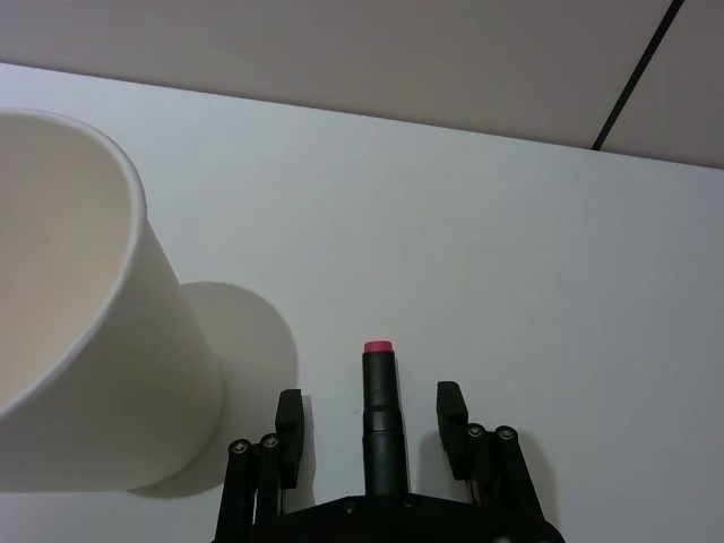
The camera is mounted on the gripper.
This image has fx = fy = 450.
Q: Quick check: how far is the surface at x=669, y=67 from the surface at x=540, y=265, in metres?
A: 0.108
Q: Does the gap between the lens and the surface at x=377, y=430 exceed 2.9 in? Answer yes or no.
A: Yes.
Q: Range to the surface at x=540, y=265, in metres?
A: 0.215
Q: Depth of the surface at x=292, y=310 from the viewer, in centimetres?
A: 20.6
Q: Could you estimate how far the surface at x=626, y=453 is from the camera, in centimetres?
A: 17.1
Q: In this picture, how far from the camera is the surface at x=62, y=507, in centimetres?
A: 16.5
